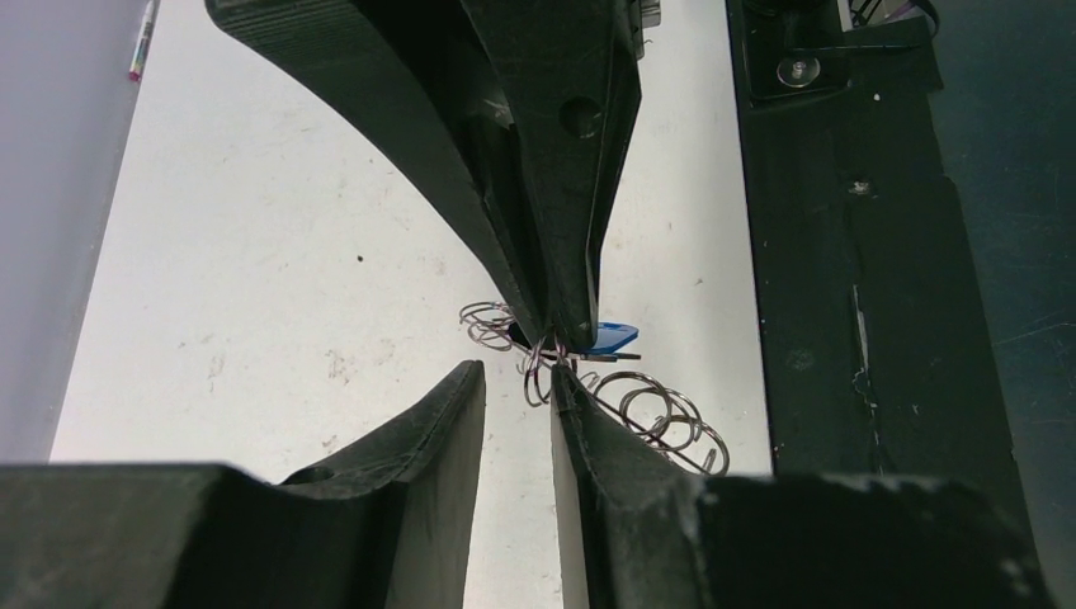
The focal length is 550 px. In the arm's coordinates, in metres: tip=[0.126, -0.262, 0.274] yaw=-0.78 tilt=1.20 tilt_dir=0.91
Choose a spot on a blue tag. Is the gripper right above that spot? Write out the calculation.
Blue tag: at (618, 335)
Going straight down, the gripper lands at: (642, 438)
Error right in the picture ≈ 0.023 m (as if seen from straight overhead; perspective puts the point's pixel left of the landing spot)
Error up in the picture ≈ 0.018 m
Picture right, in the arm's axes = (cos(yaw), sin(yaw)) = (cos(-0.78), sin(-0.78)) = (0.711, -0.703)
Picture up, in the arm's axes = (-sin(yaw), cos(yaw)) = (0.703, 0.711)
Move = error right × picture right + error up × picture up = 0.023 × (0.711, -0.703) + 0.018 × (0.703, 0.711) = (0.029, -0.003) m
Target = tip + move = (0.126, -0.262) + (0.029, -0.003) = (0.155, -0.265) m
Length of the move = √(0.029² + (-0.003)²) = 0.029 m
Lined up (within 0.02 m)? 0.029 ≥ 0.02, so no
